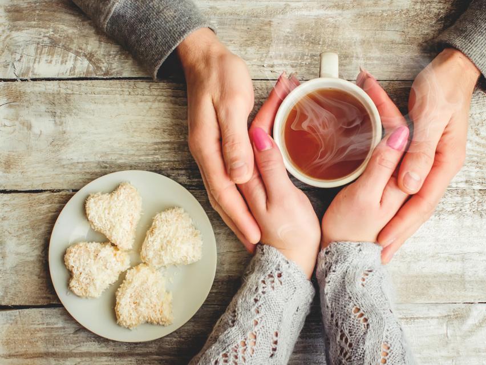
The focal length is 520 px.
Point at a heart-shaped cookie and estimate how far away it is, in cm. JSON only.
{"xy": [116, 214], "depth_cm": 44.6}
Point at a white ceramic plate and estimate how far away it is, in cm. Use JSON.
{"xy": [177, 276], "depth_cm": 46.1}
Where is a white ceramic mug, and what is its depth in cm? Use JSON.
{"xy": [321, 84], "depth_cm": 43.1}
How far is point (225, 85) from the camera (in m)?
0.432
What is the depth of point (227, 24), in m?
0.487
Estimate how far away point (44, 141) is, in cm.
48.7
